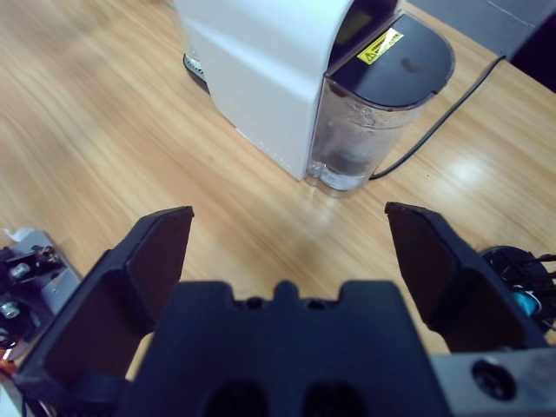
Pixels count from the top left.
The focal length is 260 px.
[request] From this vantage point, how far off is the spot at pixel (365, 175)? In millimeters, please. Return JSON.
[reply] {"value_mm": 294}
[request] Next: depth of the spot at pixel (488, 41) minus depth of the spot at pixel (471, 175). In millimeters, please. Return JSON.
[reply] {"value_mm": 1122}
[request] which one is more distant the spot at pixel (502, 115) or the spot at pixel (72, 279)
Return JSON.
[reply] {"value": "spot at pixel (502, 115)"}
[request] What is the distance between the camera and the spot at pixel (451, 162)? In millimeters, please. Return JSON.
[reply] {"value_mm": 363}
